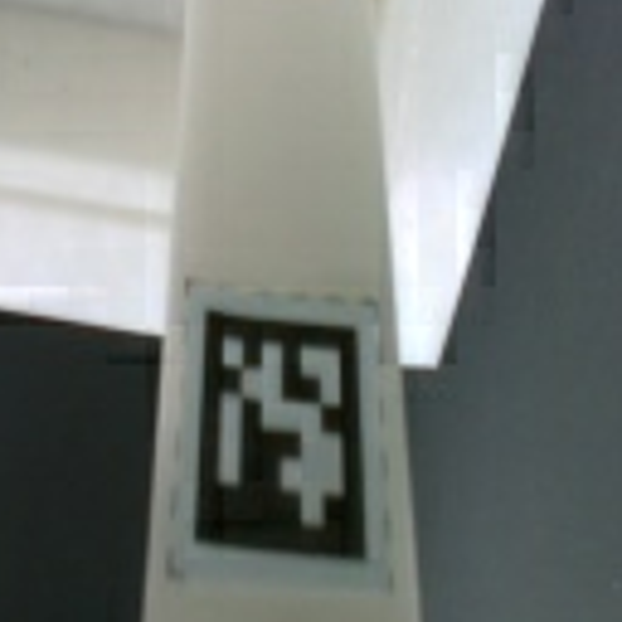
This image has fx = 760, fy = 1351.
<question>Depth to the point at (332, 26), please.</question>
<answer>125 millimeters</answer>
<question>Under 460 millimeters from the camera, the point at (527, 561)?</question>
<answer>yes</answer>
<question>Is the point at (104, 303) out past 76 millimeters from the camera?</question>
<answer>yes</answer>
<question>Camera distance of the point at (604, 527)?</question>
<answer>273 millimeters</answer>
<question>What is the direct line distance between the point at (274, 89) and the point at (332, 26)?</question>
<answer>13 millimeters</answer>
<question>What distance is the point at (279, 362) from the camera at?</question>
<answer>98 millimeters</answer>
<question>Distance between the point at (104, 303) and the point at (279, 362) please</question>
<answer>85 millimeters</answer>
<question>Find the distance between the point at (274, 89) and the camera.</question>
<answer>118 millimeters</answer>
